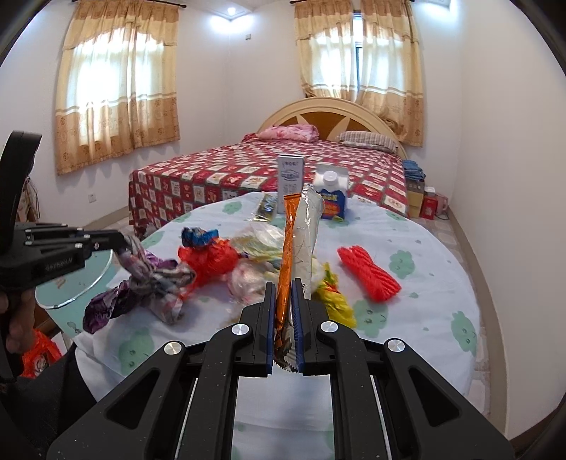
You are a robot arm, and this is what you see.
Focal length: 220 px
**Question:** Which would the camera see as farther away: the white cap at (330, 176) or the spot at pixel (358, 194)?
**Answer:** The spot at pixel (358, 194).

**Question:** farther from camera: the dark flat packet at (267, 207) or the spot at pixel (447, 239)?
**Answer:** The spot at pixel (447, 239).

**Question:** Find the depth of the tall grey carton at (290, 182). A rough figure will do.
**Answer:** 465 millimetres.

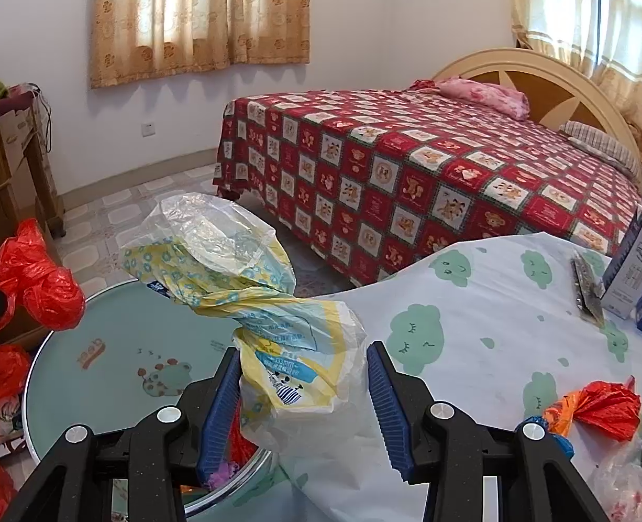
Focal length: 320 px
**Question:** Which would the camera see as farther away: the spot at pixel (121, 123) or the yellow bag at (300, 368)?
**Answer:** The spot at pixel (121, 123).

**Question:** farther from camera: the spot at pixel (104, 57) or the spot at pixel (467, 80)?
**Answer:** The spot at pixel (467, 80).

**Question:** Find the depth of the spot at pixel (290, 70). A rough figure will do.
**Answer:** 2170 millimetres.

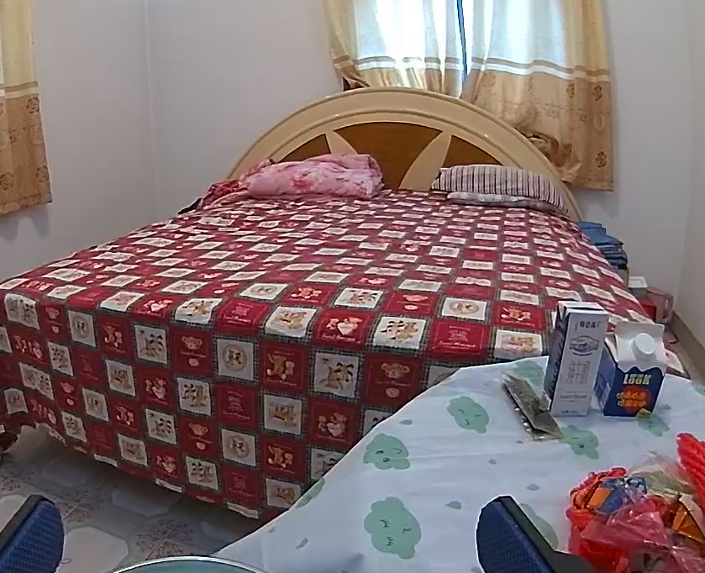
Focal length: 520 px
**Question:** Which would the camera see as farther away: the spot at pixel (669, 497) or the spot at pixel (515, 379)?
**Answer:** The spot at pixel (515, 379).

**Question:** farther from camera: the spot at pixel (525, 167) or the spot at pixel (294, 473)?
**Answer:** The spot at pixel (525, 167).

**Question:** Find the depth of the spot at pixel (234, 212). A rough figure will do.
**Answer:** 2134 millimetres.

